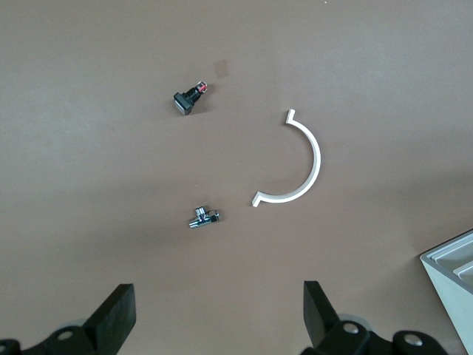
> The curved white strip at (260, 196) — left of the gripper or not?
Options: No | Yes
No
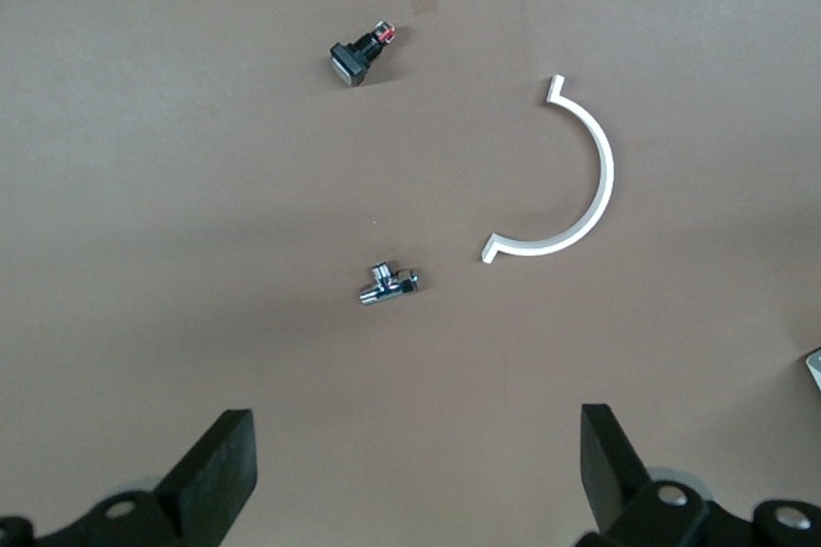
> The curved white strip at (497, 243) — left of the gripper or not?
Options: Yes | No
No
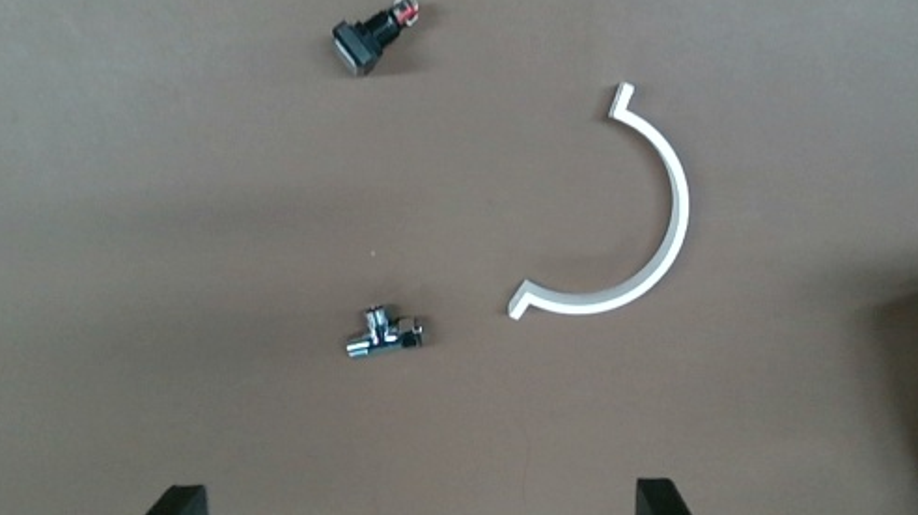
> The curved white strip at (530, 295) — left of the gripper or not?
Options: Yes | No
No
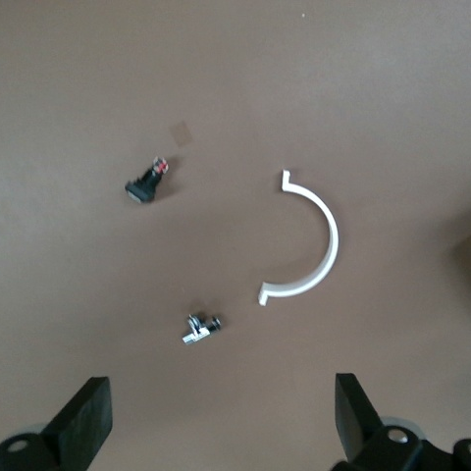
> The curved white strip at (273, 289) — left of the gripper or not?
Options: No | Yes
No
